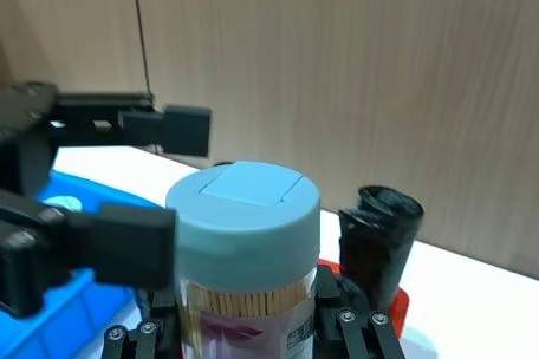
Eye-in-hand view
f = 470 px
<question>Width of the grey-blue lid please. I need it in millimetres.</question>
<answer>39 mm</answer>
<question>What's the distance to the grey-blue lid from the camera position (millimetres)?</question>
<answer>About 116 mm.</answer>
